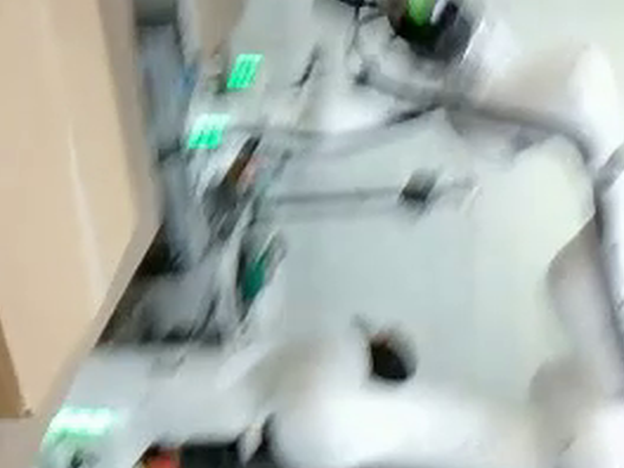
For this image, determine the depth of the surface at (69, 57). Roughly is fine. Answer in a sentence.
Seen from the camera, the surface at (69, 57) lies at a depth of 0.5 m.
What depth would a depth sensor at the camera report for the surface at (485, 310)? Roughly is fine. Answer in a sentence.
The distance from the camera to the surface at (485, 310) comes out to 3.4 m.
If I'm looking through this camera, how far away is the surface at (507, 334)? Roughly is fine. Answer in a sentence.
The image puts the surface at (507, 334) at a depth of 3.5 m.
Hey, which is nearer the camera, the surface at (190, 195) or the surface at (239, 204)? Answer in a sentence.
Between the surface at (190, 195) and the surface at (239, 204), the one more in the foreground is the surface at (190, 195).
